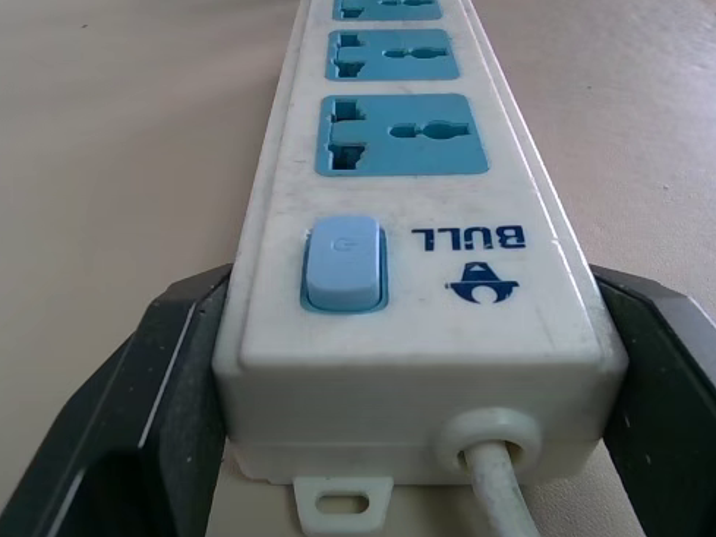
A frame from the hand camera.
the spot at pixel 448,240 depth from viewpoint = 94 mm
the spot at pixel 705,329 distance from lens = 72 mm
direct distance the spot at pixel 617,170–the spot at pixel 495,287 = 104 mm
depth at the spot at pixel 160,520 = 64 mm
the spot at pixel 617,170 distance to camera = 168 mm
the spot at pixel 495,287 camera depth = 86 mm
